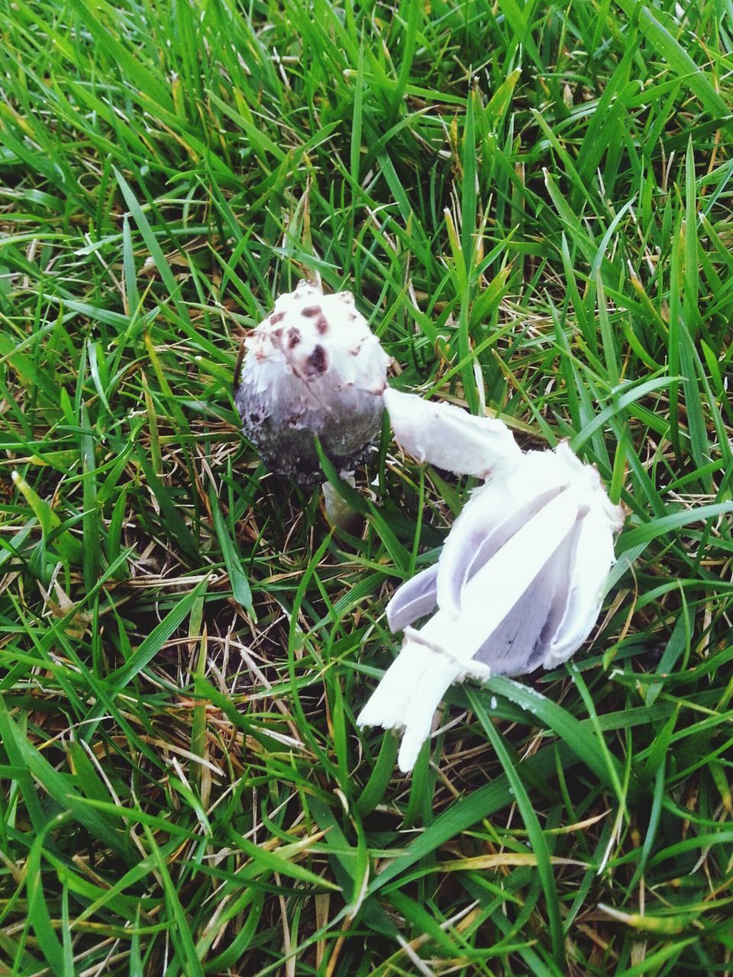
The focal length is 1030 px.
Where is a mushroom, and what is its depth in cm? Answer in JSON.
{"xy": [492, 569], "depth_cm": 24.9}
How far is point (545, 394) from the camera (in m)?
0.31
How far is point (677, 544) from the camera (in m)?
0.28
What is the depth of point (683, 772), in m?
0.25
